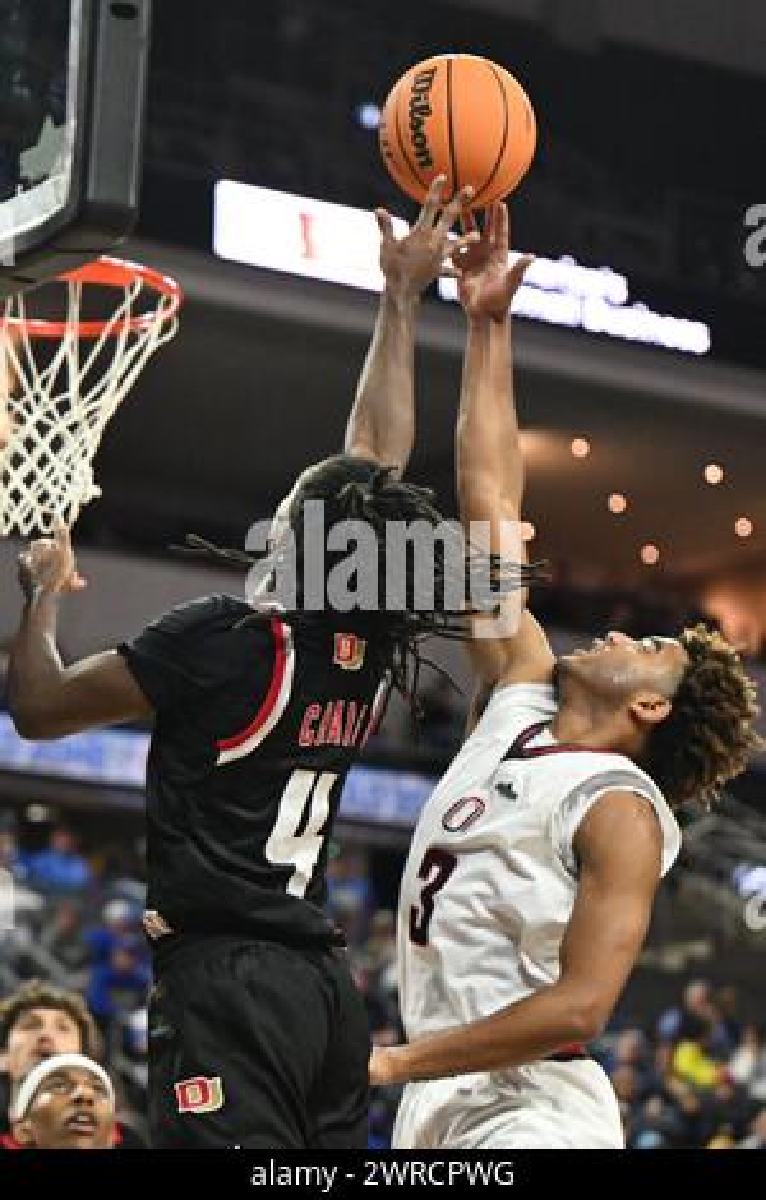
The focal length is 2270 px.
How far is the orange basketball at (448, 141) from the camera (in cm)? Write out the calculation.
Edges: (378, 131), (537, 131)
Physical span ≈ 30.4 cm
Span in pixels = 537 - 378 = 159 px
Depth = focal length · physical span / span in pixels = 2270 · 30.4 / 159 = 434.0 cm
